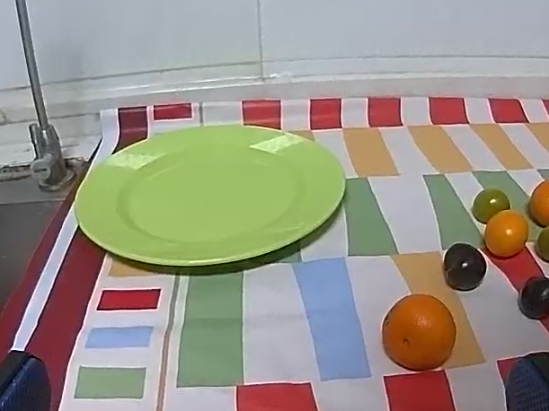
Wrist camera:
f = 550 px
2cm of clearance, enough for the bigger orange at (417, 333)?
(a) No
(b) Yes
a
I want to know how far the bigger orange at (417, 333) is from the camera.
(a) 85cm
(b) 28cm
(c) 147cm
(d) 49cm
b
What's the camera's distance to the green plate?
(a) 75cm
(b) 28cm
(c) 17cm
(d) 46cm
d
